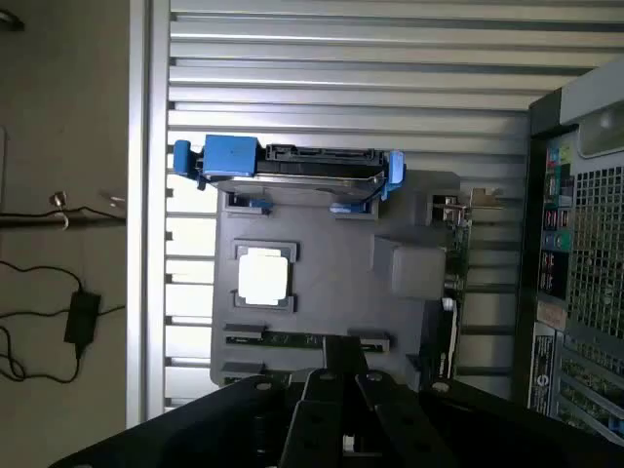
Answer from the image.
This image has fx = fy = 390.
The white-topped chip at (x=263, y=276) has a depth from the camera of 333mm.
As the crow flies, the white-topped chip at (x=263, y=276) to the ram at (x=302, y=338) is 67mm.
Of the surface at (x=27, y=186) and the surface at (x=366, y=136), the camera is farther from the surface at (x=27, y=186).
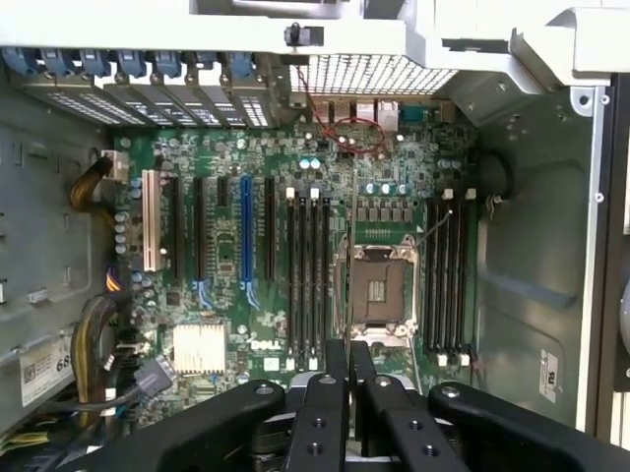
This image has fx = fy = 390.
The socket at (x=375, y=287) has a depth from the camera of 349mm.
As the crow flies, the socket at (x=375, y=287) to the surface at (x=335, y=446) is 277mm.
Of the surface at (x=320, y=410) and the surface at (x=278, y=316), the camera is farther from the surface at (x=278, y=316).
